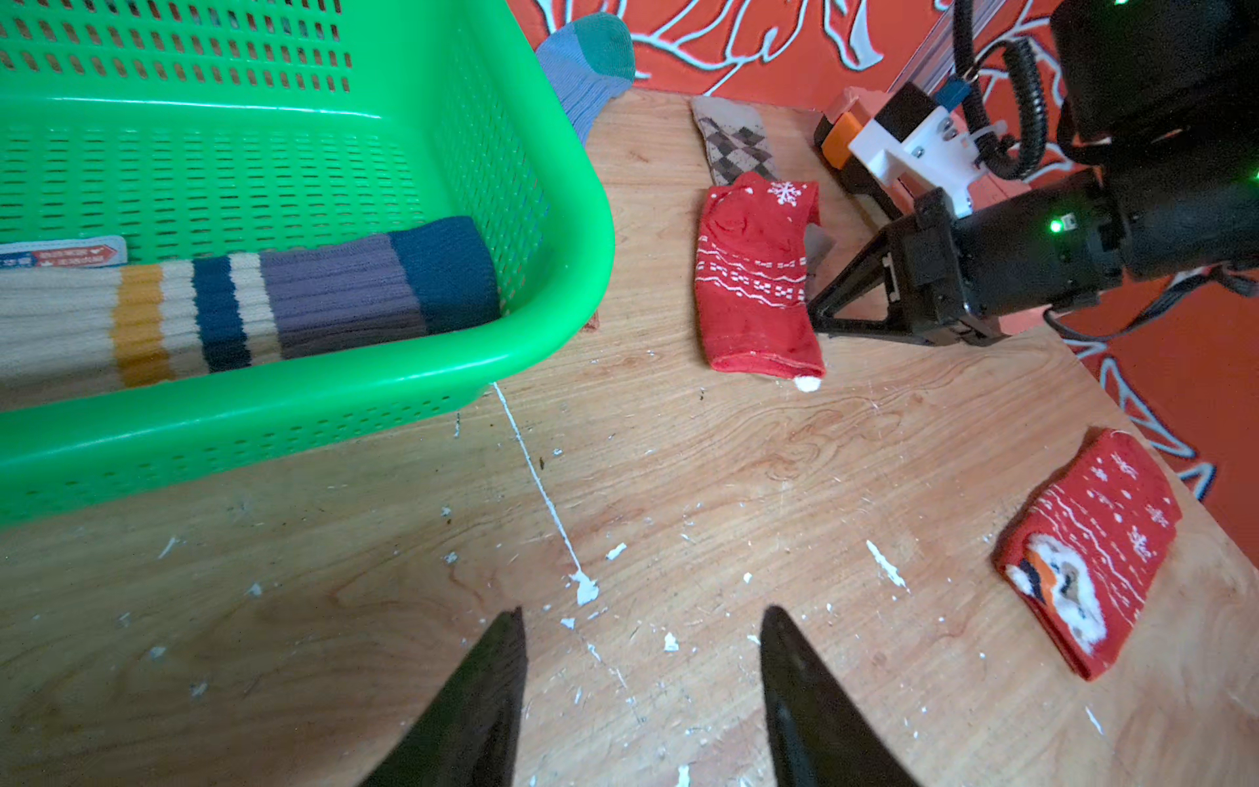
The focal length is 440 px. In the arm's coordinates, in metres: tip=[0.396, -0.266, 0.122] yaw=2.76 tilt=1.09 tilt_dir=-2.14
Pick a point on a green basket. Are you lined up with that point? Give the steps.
Green basket: at (559, 326)
Where the gripper would land if lowered straight down: (555, 662)
Offset right in the image ~ -0.024 m
Offset up in the image ~ 0.076 m
Image right, in the arm's axes = (cos(yaw), sin(yaw)) = (cos(2.76), sin(2.76)) = (-0.928, 0.372)
Image up, in the arm's axes = (-sin(yaw), cos(yaw)) = (-0.372, -0.928)
Move = offset right * image right + offset up * image up = -0.024 * (-0.928, 0.372) + 0.076 * (-0.372, -0.928) = (-0.006, -0.079) m
Target = tip + move = (0.396, -0.266) + (-0.006, -0.079) = (0.390, -0.345) m
Length of the move = sqrt((-0.006)**2 + (-0.079)**2) = 0.079 m
Lined up (within 0.02 m)? 0.079 >= 0.02, so no
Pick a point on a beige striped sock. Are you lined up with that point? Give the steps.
Beige striped sock: at (306, 300)
Where the gripper would land if lowered straight down: (555, 662)
Offset right in the image ~ -0.123 m
Offset up in the image ~ 0.121 m
Image right, in the arm's axes = (cos(yaw), sin(yaw)) = (cos(2.76), sin(2.76)) = (-0.928, 0.372)
Image up, in the arm's axes = (-sin(yaw), cos(yaw)) = (-0.372, -0.928)
Move = offset right * image right + offset up * image up = -0.123 * (-0.928, 0.372) + 0.121 * (-0.372, -0.928) = (0.069, -0.158) m
Target = tip + move = (0.396, -0.266) + (0.069, -0.158) = (0.465, -0.424) m
Length of the move = sqrt(0.069**2 + (-0.158)**2) = 0.172 m
Lined up (within 0.02 m)? 0.172 >= 0.02, so no
